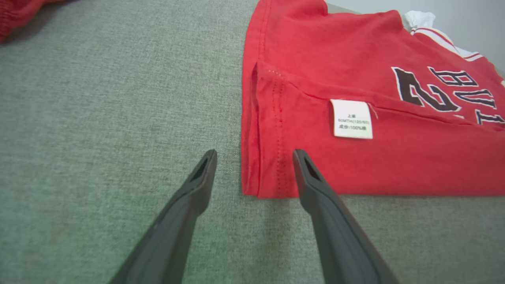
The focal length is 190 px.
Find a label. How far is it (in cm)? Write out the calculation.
Pixel: (351, 118)
Endpoints: (333, 119), (371, 119)
Apparent size = 371 - 333 = 38 px
Actual size ≈ 2.6 cm
Distance from the camera = focal length · actual size / apparent size = 190 · 2.6 / 38 = 13.0 cm
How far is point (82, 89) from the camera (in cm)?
11.2
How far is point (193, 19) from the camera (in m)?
0.17
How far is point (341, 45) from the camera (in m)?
0.18
